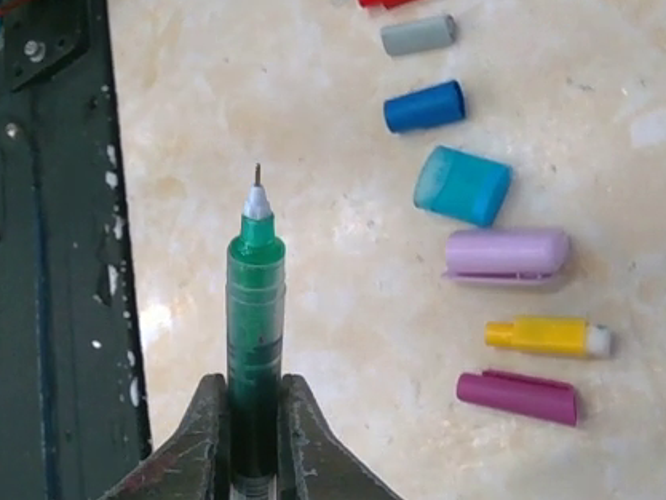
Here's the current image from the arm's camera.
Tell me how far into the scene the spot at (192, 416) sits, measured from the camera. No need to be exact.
11 centimeters
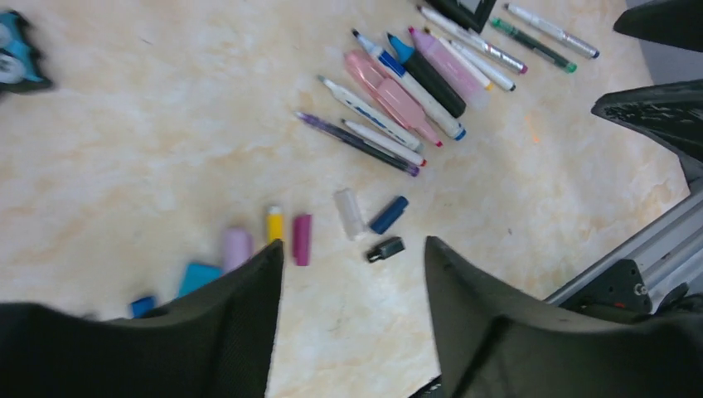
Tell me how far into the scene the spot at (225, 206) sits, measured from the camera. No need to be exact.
28 centimeters
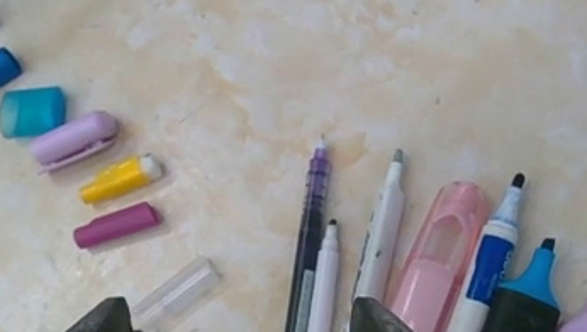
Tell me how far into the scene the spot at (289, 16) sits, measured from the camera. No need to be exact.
38 centimeters
